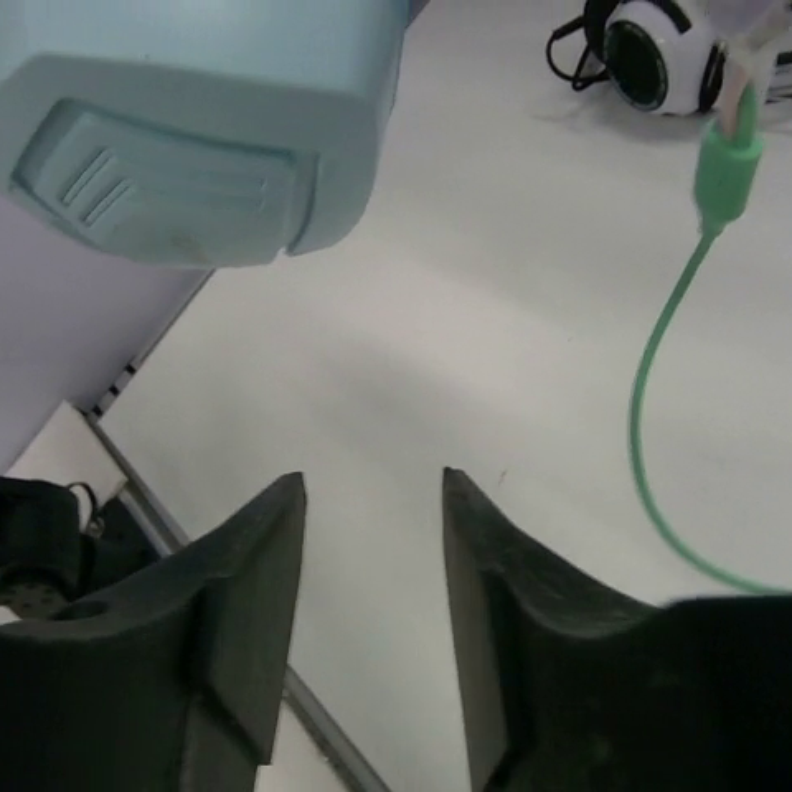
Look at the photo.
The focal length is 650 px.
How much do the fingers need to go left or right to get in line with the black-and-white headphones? 17.7 cm to the right.
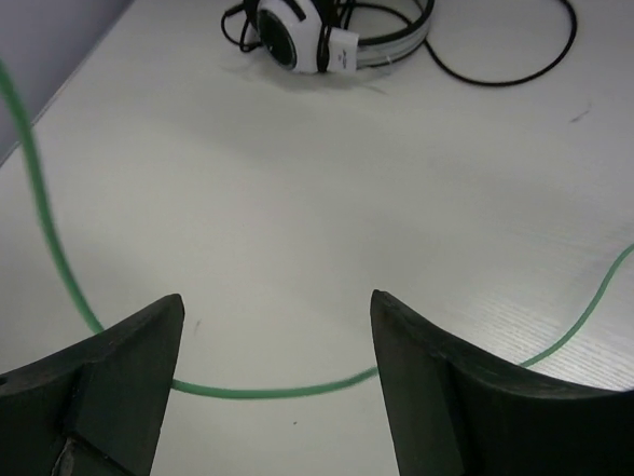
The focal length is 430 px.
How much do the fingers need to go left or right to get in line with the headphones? 1.3 cm to the right.
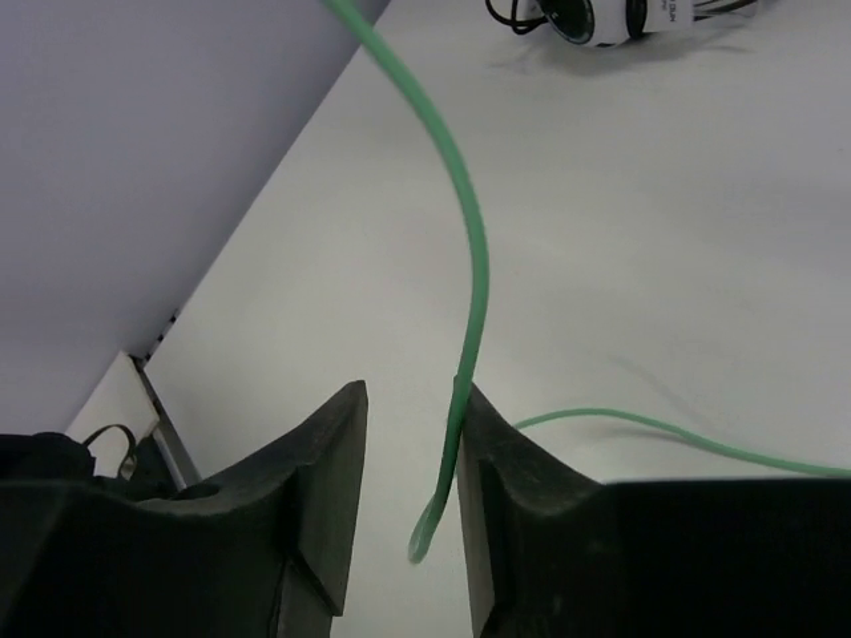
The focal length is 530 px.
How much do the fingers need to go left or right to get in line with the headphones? 11.7 cm to the right.
